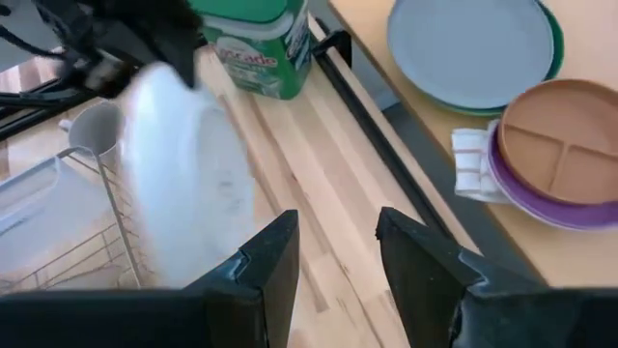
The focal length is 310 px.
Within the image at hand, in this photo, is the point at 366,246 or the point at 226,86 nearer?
the point at 366,246

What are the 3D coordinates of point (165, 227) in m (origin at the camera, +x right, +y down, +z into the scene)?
(-0.095, 0.034, 0.207)

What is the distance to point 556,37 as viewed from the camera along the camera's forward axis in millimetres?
519

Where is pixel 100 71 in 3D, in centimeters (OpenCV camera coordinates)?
(-19.3, -9.6, 28.7)

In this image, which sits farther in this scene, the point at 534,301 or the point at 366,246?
the point at 366,246

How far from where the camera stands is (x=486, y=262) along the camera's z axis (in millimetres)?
67

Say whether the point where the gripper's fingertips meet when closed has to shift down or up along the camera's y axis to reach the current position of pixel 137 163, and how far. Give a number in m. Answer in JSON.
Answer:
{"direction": "up", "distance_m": 0.026}

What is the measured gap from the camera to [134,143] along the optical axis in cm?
19.7

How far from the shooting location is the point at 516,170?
434 mm

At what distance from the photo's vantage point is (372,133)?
54.0 cm

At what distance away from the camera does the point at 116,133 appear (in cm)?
52.0

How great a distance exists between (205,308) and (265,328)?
2.9 cm

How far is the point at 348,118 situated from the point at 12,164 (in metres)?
0.660

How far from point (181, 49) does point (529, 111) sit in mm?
491

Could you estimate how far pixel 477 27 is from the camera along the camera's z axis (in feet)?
1.830

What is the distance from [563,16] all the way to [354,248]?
59.1 cm

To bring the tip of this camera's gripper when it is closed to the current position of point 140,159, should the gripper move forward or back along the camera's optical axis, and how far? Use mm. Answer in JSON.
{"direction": "forward", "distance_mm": 87}

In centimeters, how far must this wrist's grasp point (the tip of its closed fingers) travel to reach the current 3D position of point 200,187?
15.5

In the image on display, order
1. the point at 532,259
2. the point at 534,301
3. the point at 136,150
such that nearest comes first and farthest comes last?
the point at 534,301
the point at 136,150
the point at 532,259

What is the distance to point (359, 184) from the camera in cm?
52.3

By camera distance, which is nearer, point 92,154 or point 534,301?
point 534,301

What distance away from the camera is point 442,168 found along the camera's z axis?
534 millimetres

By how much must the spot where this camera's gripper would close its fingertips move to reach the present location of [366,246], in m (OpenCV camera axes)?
(0.077, 0.090, 0.375)

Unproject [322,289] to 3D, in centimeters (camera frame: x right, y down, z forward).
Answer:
(1.9, 17.0, 46.7)

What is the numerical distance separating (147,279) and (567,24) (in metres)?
0.867

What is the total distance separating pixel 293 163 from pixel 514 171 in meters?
0.336

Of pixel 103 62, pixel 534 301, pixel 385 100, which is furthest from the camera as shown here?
pixel 385 100
